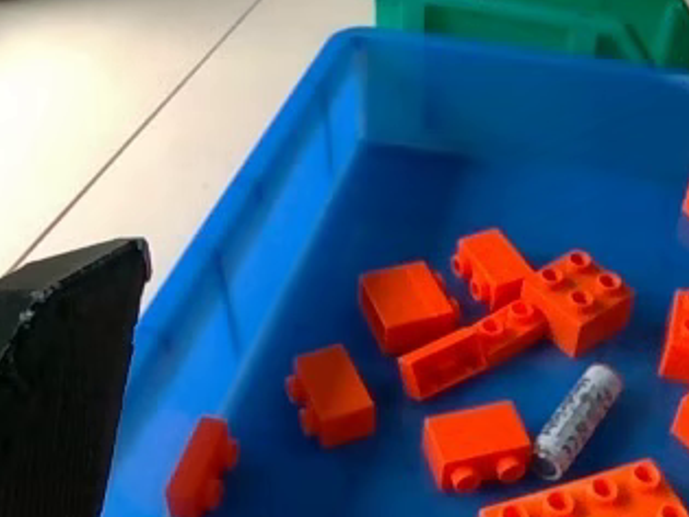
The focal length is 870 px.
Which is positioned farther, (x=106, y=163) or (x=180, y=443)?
(x=106, y=163)

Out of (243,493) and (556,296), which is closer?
(243,493)

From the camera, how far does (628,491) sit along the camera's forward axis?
26.0 cm

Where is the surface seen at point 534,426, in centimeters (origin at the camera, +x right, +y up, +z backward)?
(6.3, -5.6, -28.9)

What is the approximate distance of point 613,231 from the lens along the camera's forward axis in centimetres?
37.0

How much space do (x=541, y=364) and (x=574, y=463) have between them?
4.2cm

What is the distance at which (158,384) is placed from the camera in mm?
247

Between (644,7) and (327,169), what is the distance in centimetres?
23.1

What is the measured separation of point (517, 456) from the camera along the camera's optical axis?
0.27 metres

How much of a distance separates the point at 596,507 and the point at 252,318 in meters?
0.13

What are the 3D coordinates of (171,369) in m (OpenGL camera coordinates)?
(-0.050, -0.032, -0.253)

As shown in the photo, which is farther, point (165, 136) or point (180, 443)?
point (165, 136)

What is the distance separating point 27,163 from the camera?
0.42 m

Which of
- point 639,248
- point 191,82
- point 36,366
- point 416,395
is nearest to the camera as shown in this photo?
point 36,366

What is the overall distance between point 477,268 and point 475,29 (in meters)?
0.14

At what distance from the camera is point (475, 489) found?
0.27 metres

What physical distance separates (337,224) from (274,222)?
56 mm

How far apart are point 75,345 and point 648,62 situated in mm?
362

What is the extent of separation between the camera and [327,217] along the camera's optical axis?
1.229ft

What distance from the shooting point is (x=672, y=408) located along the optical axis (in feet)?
0.97

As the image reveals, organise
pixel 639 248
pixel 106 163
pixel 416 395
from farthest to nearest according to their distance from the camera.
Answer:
pixel 106 163, pixel 639 248, pixel 416 395

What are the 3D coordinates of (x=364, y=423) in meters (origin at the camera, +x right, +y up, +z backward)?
(0.007, -0.053, -0.282)

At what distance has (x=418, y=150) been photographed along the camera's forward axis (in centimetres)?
41.7
